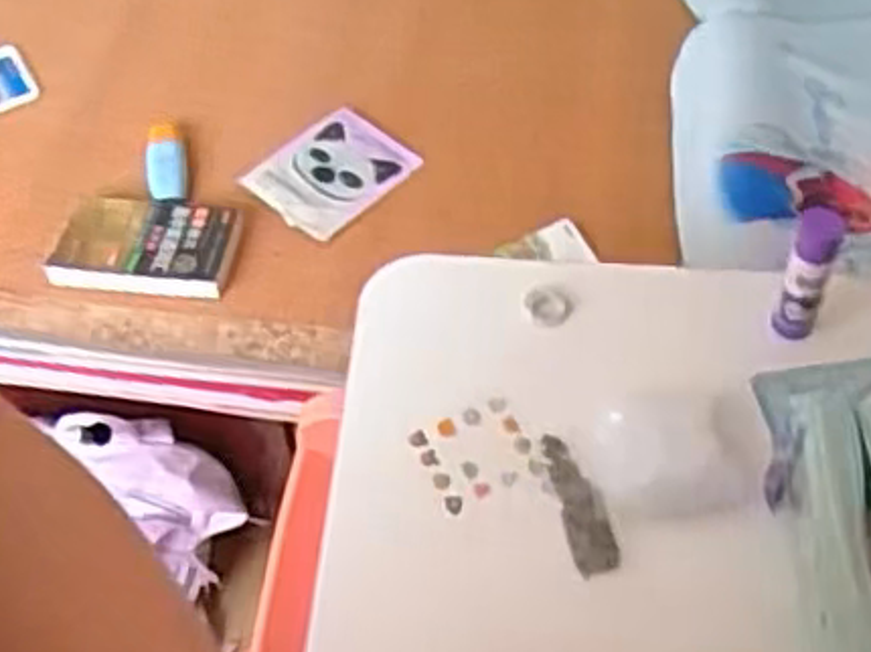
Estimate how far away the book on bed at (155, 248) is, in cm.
119.0
